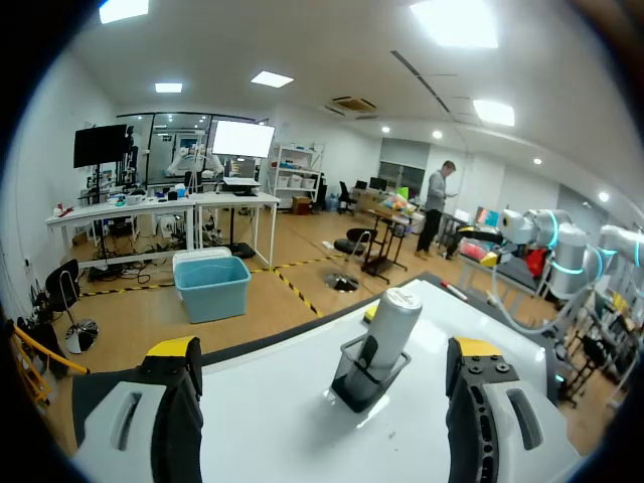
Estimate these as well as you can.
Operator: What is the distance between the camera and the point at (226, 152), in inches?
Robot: The depth is 70.6 inches.
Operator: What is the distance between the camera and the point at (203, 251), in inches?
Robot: The depth is 62.9 inches.
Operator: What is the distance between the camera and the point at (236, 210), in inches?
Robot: The depth is 166.3 inches.
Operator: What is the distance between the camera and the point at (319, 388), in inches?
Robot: The depth is 11.4 inches.
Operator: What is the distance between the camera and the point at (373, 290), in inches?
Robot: The depth is 87.0 inches.
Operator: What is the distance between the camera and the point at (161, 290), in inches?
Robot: The depth is 56.2 inches.
